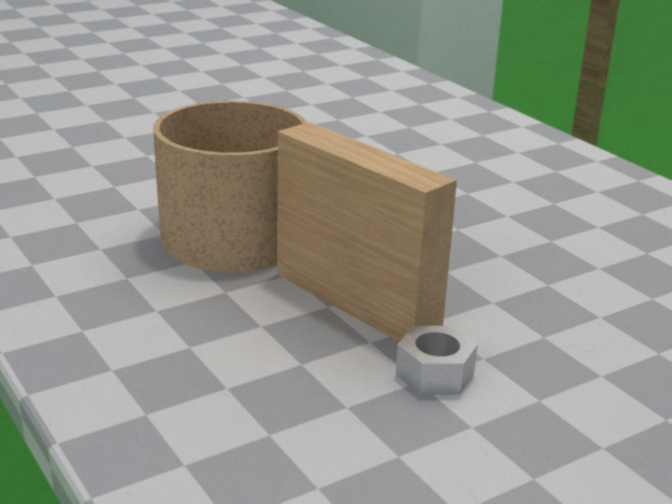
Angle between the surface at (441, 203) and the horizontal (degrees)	90 deg
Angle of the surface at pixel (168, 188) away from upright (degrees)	1 deg
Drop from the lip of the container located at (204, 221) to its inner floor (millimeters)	78 mm
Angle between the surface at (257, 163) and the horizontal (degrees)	90 deg
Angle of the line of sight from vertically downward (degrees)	63 deg
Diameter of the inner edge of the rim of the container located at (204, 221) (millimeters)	95 mm
